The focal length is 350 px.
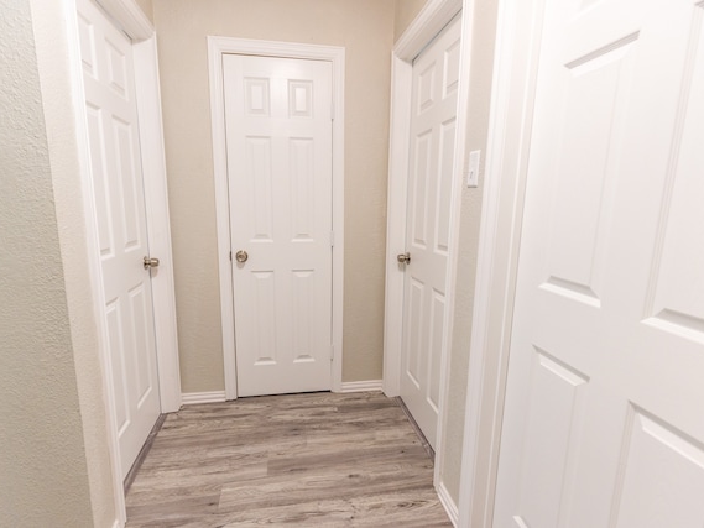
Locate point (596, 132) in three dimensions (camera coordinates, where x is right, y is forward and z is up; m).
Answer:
(0.56, 0.83, 0.30)

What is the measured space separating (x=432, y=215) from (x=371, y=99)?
82 cm

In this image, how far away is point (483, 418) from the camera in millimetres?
1207

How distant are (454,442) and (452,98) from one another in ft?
4.56

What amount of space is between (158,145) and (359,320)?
151cm

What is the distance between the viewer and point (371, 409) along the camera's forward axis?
84.1 inches

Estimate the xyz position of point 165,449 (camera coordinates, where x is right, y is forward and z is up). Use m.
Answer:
(-0.94, 1.75, -0.93)

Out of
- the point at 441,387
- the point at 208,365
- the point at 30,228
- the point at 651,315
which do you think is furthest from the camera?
the point at 208,365

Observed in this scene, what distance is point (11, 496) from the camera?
1075 millimetres

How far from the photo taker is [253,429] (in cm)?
192

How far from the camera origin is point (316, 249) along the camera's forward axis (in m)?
2.13

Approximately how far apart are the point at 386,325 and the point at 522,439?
1178 millimetres

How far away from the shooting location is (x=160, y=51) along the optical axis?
1.80 metres

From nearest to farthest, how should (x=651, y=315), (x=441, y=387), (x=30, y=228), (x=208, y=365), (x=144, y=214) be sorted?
(x=651, y=315) → (x=30, y=228) → (x=441, y=387) → (x=144, y=214) → (x=208, y=365)

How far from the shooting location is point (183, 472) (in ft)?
5.26

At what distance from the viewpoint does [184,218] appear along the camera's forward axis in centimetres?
195

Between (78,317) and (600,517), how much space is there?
1.49 m

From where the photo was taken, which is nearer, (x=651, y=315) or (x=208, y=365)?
(x=651, y=315)

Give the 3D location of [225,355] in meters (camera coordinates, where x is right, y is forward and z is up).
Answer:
(-0.77, 2.12, -0.55)

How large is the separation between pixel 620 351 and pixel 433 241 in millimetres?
1003

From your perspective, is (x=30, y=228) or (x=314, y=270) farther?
(x=314, y=270)

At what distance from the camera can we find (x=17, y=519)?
1.08 m

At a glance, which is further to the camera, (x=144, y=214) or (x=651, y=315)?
(x=144, y=214)
